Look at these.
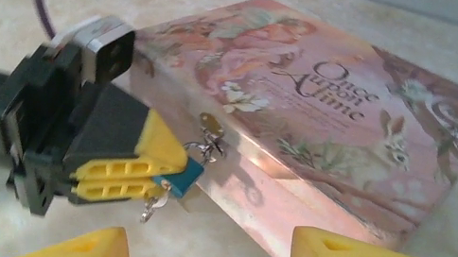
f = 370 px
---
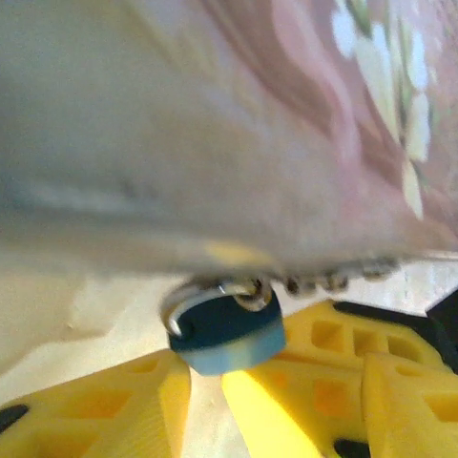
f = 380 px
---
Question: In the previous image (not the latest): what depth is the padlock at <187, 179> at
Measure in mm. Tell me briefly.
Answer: 224 mm.

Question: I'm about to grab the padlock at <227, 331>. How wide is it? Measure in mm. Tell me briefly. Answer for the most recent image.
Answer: Close to 27 mm.

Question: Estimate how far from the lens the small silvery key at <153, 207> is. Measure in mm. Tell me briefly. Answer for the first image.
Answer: Around 237 mm.

